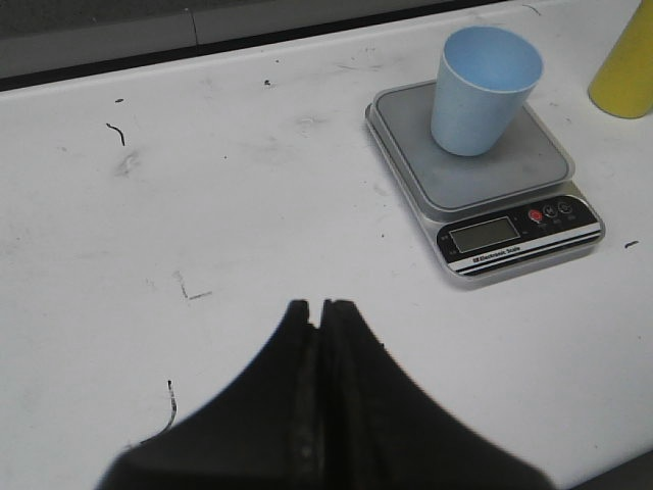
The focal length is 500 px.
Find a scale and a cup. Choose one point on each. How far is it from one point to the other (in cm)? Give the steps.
Scale: at (502, 213), depth ≈ 41.6 cm
Cup: at (491, 68), depth ≈ 41.4 cm
Gap across the image ≈ 11.9 cm
Depth gap = 41.6 − 41.4 = 0.2 cm
Straight-line distance = √(gap across the image² + depth gap²) = √(11.9² + 0.2²) = 11.9 cm
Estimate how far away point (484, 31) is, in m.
0.395
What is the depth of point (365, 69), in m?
0.545
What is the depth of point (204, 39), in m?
0.540
